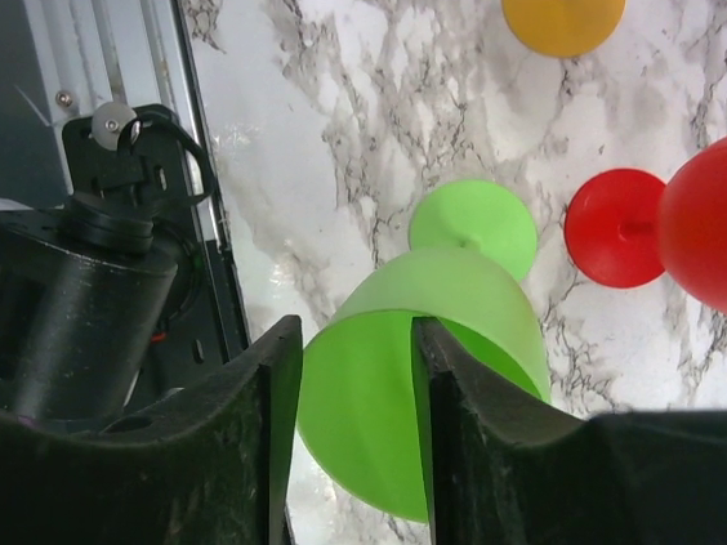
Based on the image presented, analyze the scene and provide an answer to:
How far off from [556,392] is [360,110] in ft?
0.71

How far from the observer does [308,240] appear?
320 mm

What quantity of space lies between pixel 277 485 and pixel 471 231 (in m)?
0.23

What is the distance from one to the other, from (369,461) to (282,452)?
0.241ft

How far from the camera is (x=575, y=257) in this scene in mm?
312

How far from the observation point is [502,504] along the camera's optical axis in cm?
5.6

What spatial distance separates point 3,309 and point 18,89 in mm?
204

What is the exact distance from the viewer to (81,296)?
185 mm

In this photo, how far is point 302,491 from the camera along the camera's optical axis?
33.7 centimetres

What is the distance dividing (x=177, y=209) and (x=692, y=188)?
0.884 ft

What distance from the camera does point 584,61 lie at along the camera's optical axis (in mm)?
302

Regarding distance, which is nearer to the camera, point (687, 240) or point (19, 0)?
point (687, 240)

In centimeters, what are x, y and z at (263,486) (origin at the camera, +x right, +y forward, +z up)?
(-1.8, 9.2, -3.8)

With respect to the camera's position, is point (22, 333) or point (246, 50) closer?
point (22, 333)

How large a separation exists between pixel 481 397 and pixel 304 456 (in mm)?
274

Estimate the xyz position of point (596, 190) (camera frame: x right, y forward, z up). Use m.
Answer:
(0.143, 0.306, 0.051)

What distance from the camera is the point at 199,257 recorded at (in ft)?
1.04

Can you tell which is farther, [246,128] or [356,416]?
[246,128]

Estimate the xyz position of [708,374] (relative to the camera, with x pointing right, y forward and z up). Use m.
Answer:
(0.222, 0.318, -0.066)

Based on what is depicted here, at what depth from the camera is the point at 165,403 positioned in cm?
8.6

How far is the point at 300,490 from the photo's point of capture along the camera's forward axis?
337mm
